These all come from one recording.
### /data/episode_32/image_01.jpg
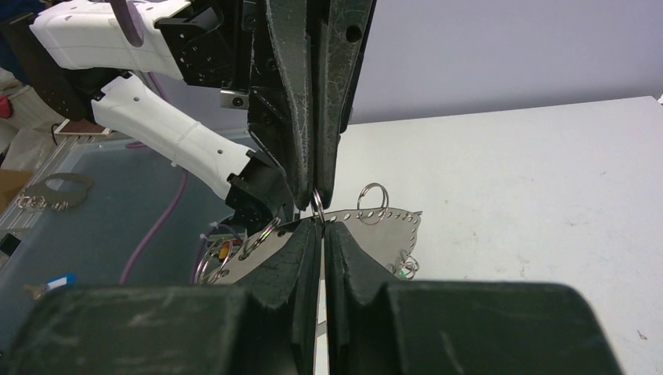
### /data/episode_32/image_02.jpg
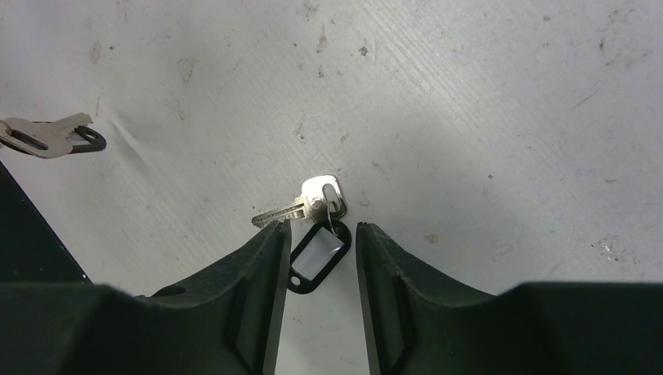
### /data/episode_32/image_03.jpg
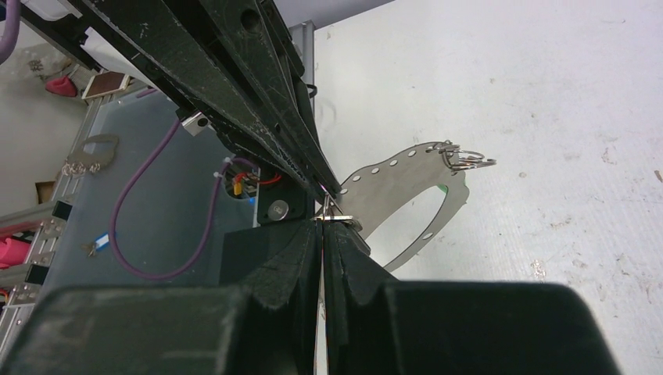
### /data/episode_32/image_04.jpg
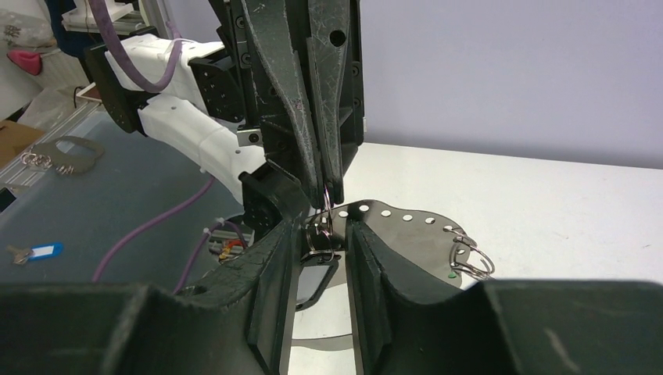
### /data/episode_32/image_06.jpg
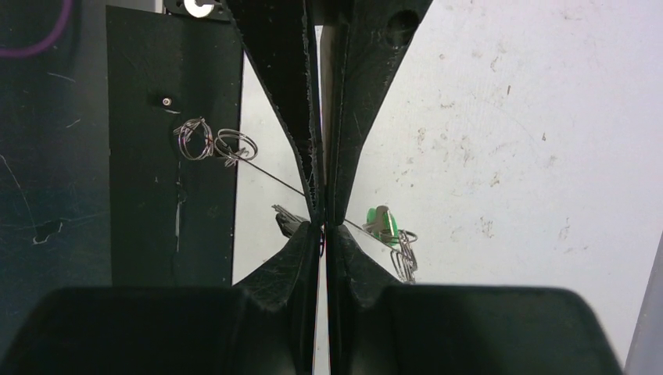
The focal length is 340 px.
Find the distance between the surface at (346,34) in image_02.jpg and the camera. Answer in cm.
15.8 cm
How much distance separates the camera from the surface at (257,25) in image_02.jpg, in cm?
16.7 cm
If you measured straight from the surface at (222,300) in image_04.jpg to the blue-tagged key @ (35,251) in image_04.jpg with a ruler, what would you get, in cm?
59.6 cm
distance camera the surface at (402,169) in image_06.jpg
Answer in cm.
44.1 cm
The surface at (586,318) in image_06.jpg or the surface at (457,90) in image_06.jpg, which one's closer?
The surface at (586,318) in image_06.jpg
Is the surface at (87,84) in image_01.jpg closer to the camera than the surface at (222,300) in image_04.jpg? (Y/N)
N
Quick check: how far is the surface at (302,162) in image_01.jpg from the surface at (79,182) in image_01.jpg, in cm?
74.7 cm
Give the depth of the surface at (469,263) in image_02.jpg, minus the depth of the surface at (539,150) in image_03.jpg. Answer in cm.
-19.9 cm
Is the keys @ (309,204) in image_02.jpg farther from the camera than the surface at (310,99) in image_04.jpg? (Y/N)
Y
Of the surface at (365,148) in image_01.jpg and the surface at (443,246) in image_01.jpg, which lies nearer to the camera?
The surface at (443,246) in image_01.jpg
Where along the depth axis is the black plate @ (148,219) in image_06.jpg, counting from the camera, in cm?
38.1 cm
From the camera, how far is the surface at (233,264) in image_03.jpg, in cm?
44.1 cm
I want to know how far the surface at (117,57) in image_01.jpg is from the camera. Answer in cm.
34.0 cm
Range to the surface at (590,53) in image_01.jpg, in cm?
62.5 cm
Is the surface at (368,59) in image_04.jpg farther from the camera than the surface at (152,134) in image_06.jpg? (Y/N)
Y
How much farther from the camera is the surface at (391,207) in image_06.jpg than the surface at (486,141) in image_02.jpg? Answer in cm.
29.8 cm
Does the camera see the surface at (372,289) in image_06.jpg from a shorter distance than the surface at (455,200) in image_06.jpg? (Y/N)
Y
